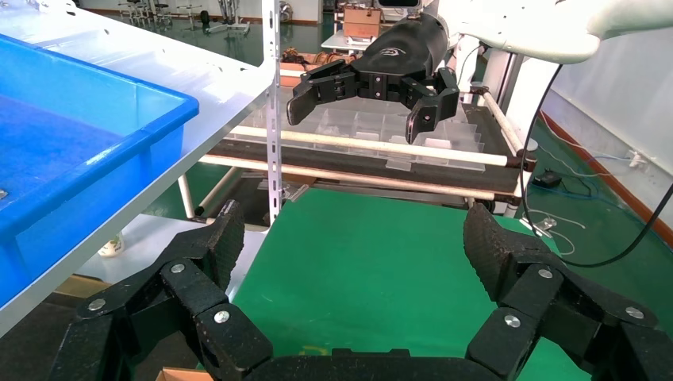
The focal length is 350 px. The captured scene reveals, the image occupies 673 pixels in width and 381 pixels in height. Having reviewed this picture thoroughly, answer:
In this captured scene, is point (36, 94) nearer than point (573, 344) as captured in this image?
No

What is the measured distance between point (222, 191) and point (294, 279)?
122.9 centimetres

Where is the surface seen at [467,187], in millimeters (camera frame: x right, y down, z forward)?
(381, -21, 1008)

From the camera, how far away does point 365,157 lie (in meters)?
1.092

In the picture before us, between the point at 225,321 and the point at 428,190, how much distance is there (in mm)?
993

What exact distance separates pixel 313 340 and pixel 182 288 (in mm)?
465

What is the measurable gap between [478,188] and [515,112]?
0.923 m

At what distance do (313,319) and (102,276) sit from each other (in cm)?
51.3

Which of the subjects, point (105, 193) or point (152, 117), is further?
point (152, 117)

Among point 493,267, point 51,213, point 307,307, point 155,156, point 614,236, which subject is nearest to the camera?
point 493,267

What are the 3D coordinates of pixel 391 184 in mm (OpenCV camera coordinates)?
(162, -31, 1035)

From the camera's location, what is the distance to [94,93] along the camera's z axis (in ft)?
1.177

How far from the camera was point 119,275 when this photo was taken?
2.481 ft

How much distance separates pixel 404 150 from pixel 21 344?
0.907 meters

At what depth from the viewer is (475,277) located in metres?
0.650

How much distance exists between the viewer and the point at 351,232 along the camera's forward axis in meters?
0.730

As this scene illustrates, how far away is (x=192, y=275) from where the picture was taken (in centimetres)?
10.6

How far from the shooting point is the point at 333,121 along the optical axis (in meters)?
1.192

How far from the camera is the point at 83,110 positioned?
373 mm

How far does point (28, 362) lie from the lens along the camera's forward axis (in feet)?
1.724

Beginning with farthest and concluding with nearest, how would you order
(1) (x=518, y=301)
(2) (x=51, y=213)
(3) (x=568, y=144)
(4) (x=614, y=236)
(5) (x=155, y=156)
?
(3) (x=568, y=144) → (4) (x=614, y=236) → (5) (x=155, y=156) → (2) (x=51, y=213) → (1) (x=518, y=301)

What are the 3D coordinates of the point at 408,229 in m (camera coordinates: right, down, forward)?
(0.154, 0.076, 0.750)

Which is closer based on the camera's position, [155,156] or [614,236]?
[155,156]
